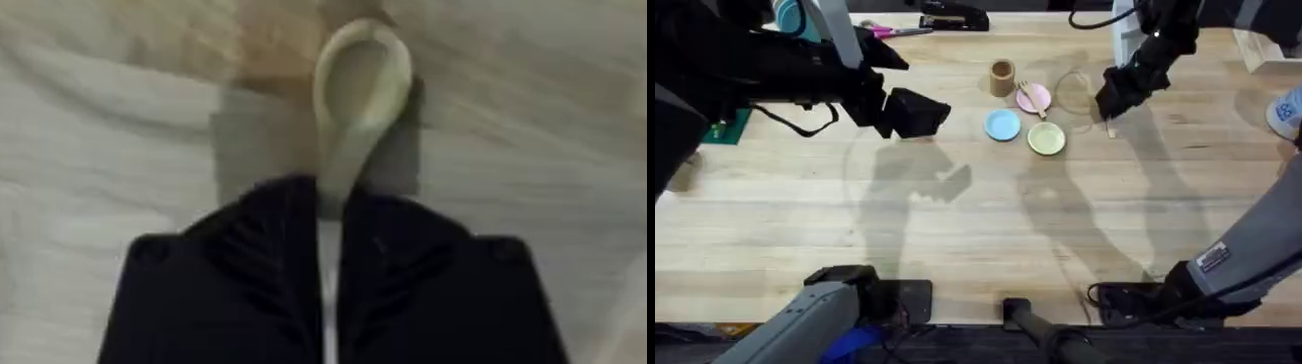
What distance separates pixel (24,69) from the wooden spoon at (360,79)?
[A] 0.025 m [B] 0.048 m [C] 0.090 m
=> C
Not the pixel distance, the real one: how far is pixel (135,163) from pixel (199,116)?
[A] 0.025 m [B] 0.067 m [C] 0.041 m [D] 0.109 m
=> A
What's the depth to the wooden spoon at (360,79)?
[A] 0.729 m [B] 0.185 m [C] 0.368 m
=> B
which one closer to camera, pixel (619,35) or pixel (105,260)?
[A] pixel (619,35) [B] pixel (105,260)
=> A
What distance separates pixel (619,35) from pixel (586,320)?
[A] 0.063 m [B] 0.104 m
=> B
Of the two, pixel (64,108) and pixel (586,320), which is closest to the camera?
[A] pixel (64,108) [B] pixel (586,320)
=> A
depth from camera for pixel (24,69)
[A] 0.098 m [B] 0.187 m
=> B
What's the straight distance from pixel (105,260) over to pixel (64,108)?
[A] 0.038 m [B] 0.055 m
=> B
